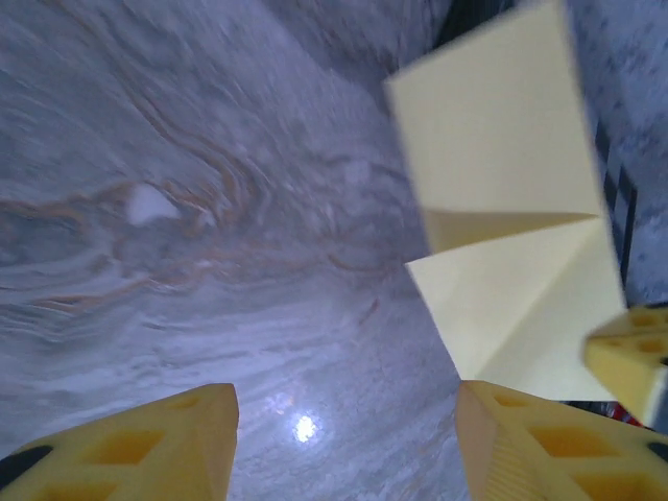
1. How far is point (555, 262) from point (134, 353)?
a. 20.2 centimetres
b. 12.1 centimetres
a.
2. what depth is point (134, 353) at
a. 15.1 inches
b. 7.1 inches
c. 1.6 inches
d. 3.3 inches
b.
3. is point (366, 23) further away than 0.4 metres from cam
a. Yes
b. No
b.
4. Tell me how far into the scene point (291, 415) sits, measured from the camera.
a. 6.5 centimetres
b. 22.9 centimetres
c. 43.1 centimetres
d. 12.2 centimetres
b.
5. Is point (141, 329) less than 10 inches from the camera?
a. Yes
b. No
a.
